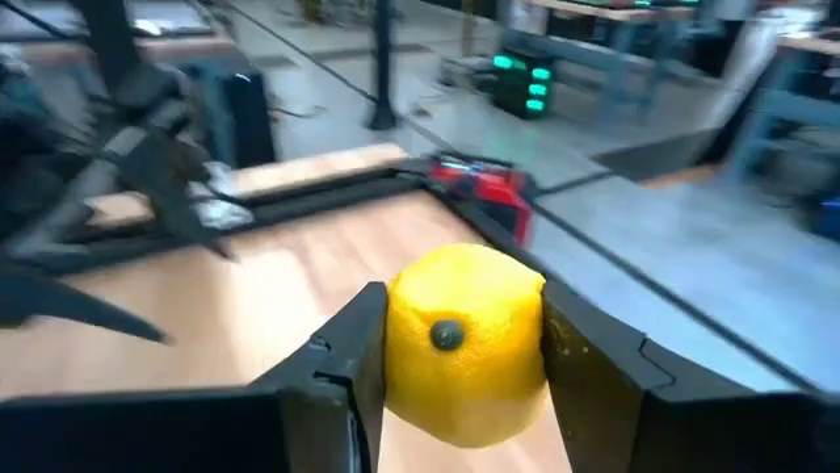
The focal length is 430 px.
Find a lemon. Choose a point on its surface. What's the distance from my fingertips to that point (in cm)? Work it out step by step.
Where the fingertips would meet: pixel (459, 307), depth ≈ 10.9 cm
Lemon: pixel (465, 375), depth ≈ 9.0 cm
Forward = object depth − fingertip depth = 9.0 − 10.9 = -1.9 cm
Right of the fingertips ≈ -0.1 cm
Down from the fingertips ≈ 1.1 cm
Distance = √(forward² + right² + down²) = √((-1.9)² + (-0.1)² + 1.1²) = 2.2 cm
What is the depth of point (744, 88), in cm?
268.0
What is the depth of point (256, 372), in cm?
40.7
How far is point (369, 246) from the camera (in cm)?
57.8
